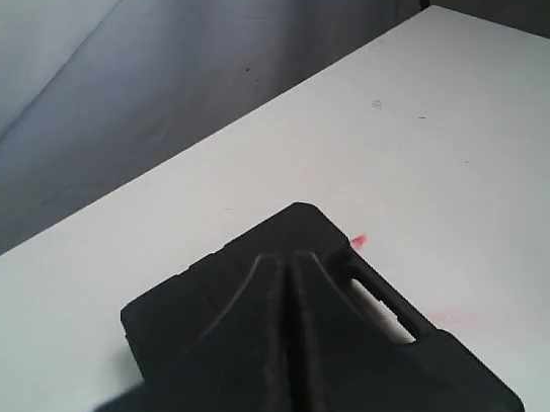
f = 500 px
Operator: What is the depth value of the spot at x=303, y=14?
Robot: Around 106.3 cm.
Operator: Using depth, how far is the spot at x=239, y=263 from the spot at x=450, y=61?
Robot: Around 46.7 cm.
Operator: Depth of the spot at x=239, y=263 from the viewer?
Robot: Around 47.2 cm.
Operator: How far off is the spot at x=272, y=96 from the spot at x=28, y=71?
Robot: Around 52.1 cm.
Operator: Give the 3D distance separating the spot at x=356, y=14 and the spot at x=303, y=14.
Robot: Around 16.8 cm.
